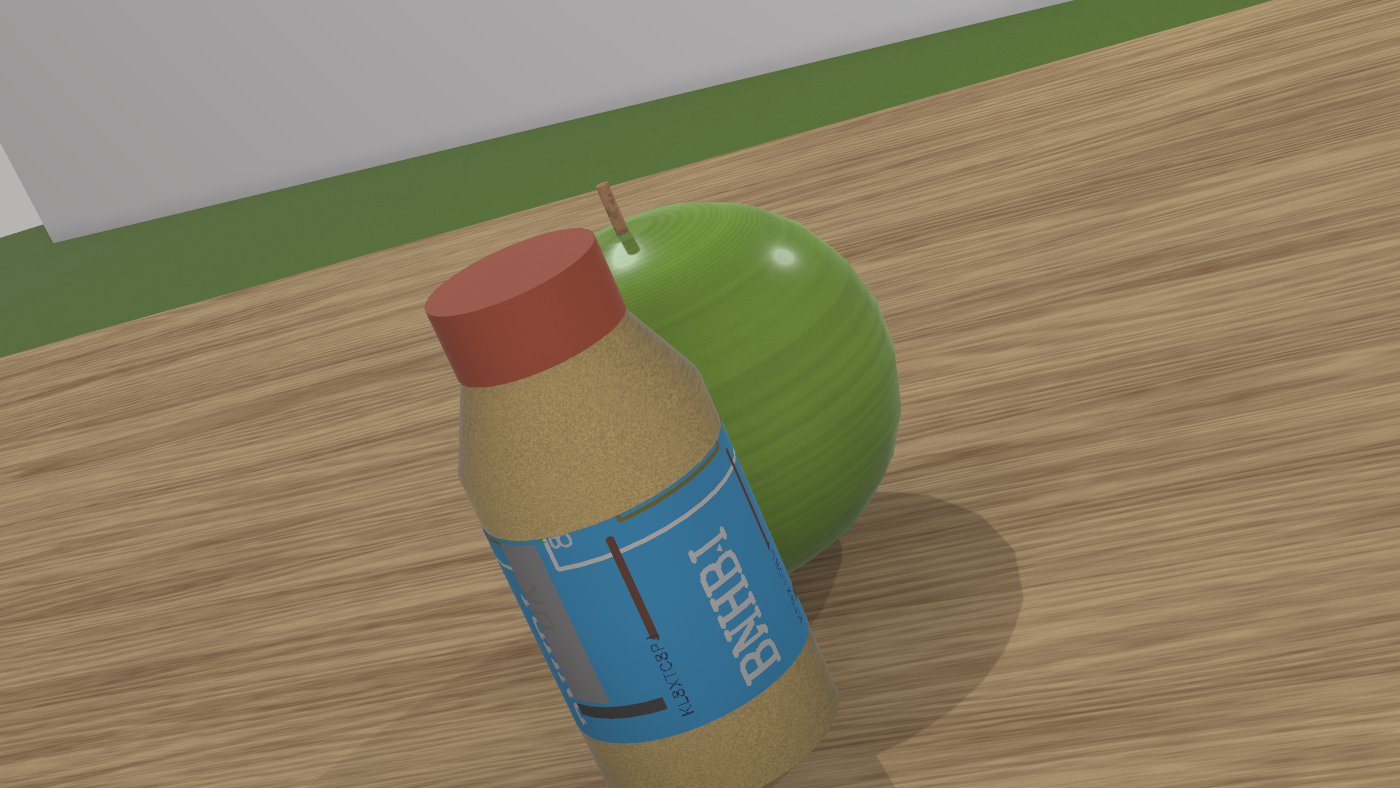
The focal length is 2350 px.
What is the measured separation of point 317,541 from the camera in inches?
22.82

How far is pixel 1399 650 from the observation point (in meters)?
0.353

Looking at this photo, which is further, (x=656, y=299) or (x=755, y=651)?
(x=656, y=299)

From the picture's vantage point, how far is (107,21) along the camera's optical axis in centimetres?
569.4

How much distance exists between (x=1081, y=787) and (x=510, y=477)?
0.330ft

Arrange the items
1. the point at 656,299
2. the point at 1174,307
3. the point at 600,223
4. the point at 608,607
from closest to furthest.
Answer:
the point at 608,607 < the point at 656,299 < the point at 1174,307 < the point at 600,223

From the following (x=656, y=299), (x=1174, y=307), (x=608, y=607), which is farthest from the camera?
(x=1174, y=307)

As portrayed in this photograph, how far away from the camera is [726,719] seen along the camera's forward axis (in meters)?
0.385

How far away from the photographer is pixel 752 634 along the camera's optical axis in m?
0.385

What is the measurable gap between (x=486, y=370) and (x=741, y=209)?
93 mm

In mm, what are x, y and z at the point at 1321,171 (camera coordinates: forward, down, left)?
(540, -51, -143)

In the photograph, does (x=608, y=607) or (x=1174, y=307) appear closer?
(x=608, y=607)

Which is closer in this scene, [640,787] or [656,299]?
[640,787]

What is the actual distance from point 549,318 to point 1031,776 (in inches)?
4.05

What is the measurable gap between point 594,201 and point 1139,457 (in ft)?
1.149

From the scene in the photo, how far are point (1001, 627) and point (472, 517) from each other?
7.12 inches

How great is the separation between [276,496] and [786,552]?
8.96 inches

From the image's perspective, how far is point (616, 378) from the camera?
1.219 ft

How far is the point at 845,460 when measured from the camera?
43.1 centimetres

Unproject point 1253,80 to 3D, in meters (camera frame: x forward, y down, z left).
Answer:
(0.617, -0.082, -0.146)

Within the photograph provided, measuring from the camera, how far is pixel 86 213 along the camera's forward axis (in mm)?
6089

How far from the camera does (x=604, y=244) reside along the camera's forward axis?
44.2cm

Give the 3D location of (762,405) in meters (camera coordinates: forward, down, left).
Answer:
(0.420, 0.002, -0.011)
